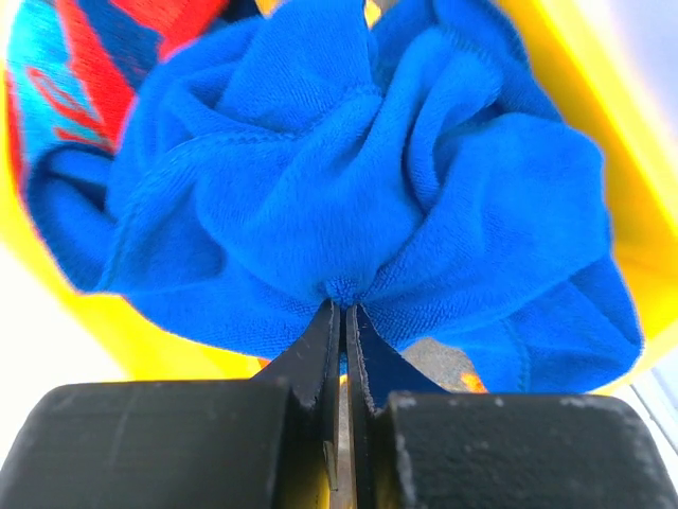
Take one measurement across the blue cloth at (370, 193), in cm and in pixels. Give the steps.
True size ≈ 23.1 cm
Opposite edges: (28, 189), (601, 197)
Apparent size = sqrt((601 - 28)^2 + (197 - 189)^2) = 573 px
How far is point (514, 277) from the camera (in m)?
0.151
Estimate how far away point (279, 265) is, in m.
0.134
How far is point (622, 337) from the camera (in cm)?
17.5
